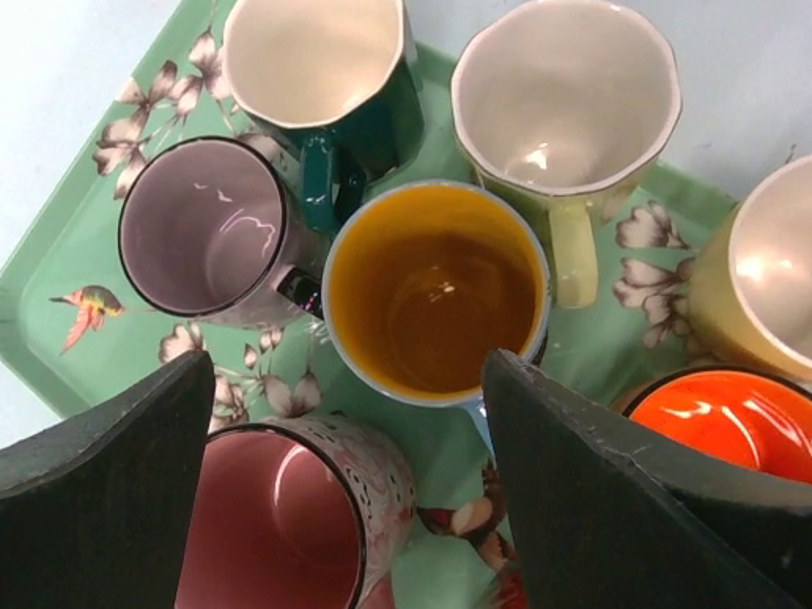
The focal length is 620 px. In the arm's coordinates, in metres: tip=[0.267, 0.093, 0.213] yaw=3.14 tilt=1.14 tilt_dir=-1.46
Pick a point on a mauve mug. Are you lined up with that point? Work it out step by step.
Mauve mug: pixel (213, 235)
Where the gripper would land if lowered vertically: (402, 388)
Offset right in the picture ≈ -0.130 m
Offset up in the picture ≈ 0.102 m
Picture right, in the arm's axes = (cos(yaw), sin(yaw)) = (cos(3.14), sin(3.14)) = (-1.000, 0.002)
Picture up, in the arm's axes = (-sin(yaw), cos(yaw)) = (-0.002, -1.000)
Move = offset right · picture right + offset up · picture up = -0.130 · (-1.000, 0.002) + 0.102 · (-0.002, -1.000) = (0.130, -0.102) m
New position = tip + move = (0.267, 0.093) + (0.130, -0.102) = (0.397, -0.009) m
Length of the move = √(0.130² + (-0.102)²) = 0.165 m
Lined up (within 0.02 m)? 0.165 ≥ 0.02, so no
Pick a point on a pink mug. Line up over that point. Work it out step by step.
Pink mug: pixel (304, 501)
Where the gripper would land if lowered vertically: (402, 388)
Offset right in the picture ≈ -0.074 m
Offset up in the picture ≈ -0.050 m
Picture right, in the arm's axes = (cos(yaw), sin(yaw)) = (cos(3.14), sin(3.14)) = (-1.000, 0.002)
Picture up, in the arm's axes = (-sin(yaw), cos(yaw)) = (-0.002, -1.000)
Move = offset right · picture right + offset up · picture up = -0.074 · (-1.000, 0.002) + (-0.050) · (-0.002, -1.000) = (0.074, 0.050) m
New position = tip + move = (0.267, 0.093) + (0.074, 0.050) = (0.341, 0.143) m
Length of the move = √(0.074² + 0.050²) = 0.089 m
Lined up already (within 0.02 m)? 0.089 ≥ 0.02, so no
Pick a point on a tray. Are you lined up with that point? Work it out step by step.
Tray: pixel (63, 274)
Where the gripper would land if lowered vertically: (402, 388)
Offset right in the picture ≈ -0.248 m
Offset up in the picture ≈ 0.091 m
Picture right, in the arm's axes = (cos(yaw), sin(yaw)) = (cos(3.14), sin(3.14)) = (-1.000, 0.002)
Picture up, in the arm's axes = (-sin(yaw), cos(yaw)) = (-0.002, -1.000)
Move = offset right · picture right + offset up · picture up = -0.248 · (-1.000, 0.002) + 0.091 · (-0.002, -1.000) = (0.248, -0.091) m
New position = tip + move = (0.267, 0.093) + (0.248, -0.091) = (0.515, 0.002) m
Length of the move = √(0.248² + (-0.091)²) = 0.264 m
Lined up (within 0.02 m)? 0.264 ≥ 0.02, so no
